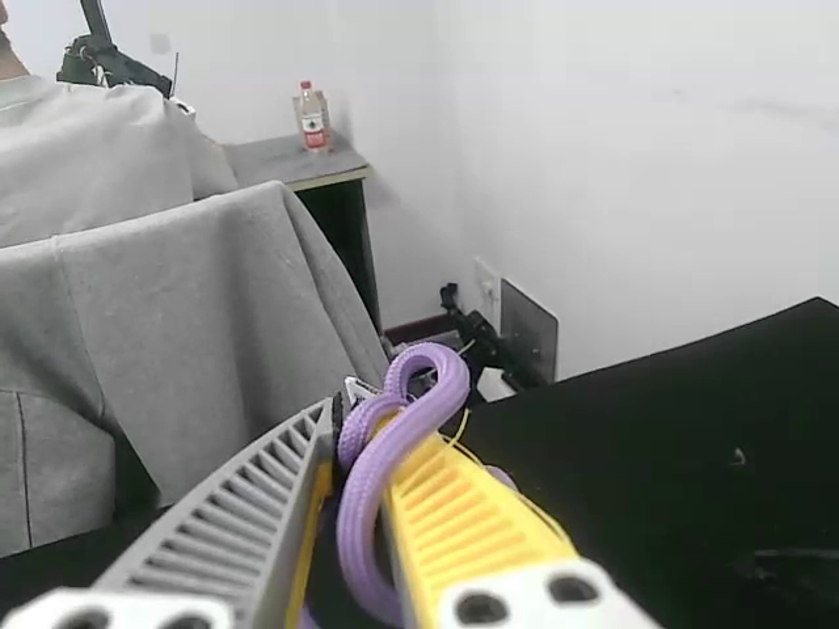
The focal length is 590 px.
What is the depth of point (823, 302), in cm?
80.4
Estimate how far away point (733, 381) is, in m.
0.686
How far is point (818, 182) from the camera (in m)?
0.769
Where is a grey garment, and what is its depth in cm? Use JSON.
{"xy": [181, 328], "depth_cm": 68.1}
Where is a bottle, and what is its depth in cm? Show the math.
Pixel: (312, 125)
Edge pixels: (305, 81), (317, 150)
Size in pixels = sqrt((317 - 305)**2 + (150 - 81)**2) = 70 px
Real size ~ 21.9 cm
Depth = focal length * real size / size in pixels = 590 * 21.9 / 70 = 184.6 cm
